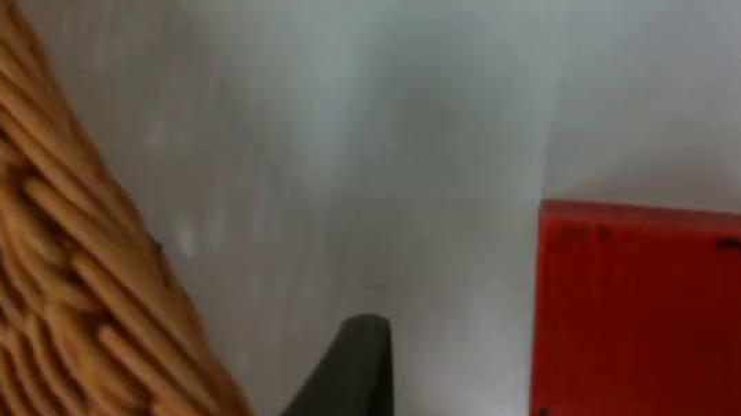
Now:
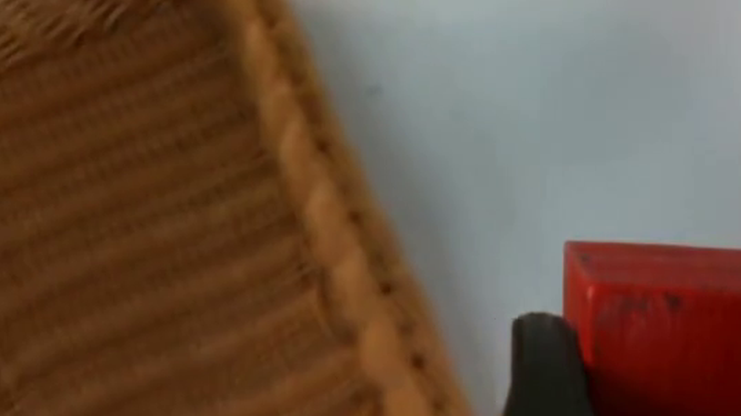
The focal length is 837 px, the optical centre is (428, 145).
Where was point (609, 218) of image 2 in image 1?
[593, 83]
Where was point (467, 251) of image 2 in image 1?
[347, 173]
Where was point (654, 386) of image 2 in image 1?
moved
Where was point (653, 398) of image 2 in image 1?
moved
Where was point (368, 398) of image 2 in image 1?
out of view
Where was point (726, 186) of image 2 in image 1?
out of view
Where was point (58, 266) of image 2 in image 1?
out of view
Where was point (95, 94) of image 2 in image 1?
out of view
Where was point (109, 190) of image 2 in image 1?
out of view
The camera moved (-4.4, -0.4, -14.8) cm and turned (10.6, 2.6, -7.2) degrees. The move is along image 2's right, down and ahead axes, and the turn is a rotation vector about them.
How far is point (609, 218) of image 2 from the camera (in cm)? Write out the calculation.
Same point in image 1: (593, 83)
Lens distortion: small
Without the rotation = (593, 83) rotated by (-10.6, -2.6, 7.2) degrees = (551, 257)
Disparity in x = 551 - 609 = -58 px
Pixels from centre = 551 - 428 = 123 px
Depth = (focal length · move right - pixels from centre · move ahead) / disparity = (837 · (-4.4) - 123 · (-14.8)) / (-58) = (-3682.8 - (-1820.4)) / (-58) = -1862.4 / (-58) = 32.1 cm
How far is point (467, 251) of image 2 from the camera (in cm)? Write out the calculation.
Same point in image 1: (347, 173)
Lens distortion: small
Without the rotation = (347, 173) rotated by (-10.6, -2.6, 7.2) degrees = (293, 318)
Disparity in x = 293 - 467 = -174 px
Pixels from centre = 293 - 428 = -135 px
Depth = (focal length · move right - pixels from centre · move ahead) / disparity = (837 · (-4.4) - (-135) · (-14.8)) / (-174) = (-3682.8 - 1998) / (-174) = -5680.8 / (-174) = 32.6 cm
